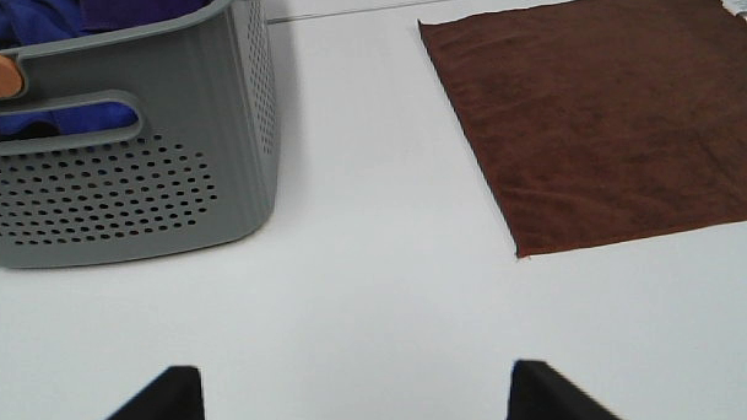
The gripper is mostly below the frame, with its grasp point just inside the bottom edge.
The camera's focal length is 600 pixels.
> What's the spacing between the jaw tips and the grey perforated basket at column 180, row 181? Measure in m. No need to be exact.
0.32
